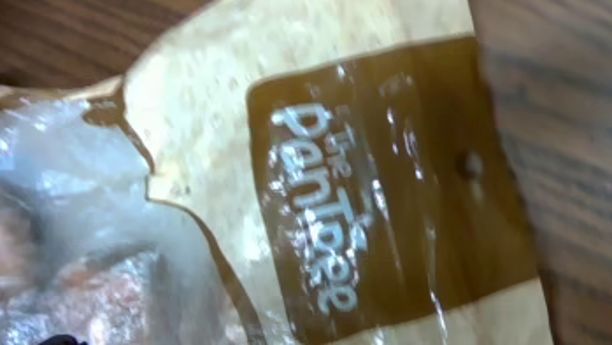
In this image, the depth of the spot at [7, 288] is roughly 18.9 cm.
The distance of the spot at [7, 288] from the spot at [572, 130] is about 17.5 cm.
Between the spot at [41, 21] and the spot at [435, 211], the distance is 16.3 cm.
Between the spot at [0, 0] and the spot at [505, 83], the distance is 18.8 cm.
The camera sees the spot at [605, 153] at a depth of 14.4 cm.
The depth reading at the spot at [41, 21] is 22.1 cm.
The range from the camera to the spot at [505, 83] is 15.5 cm.
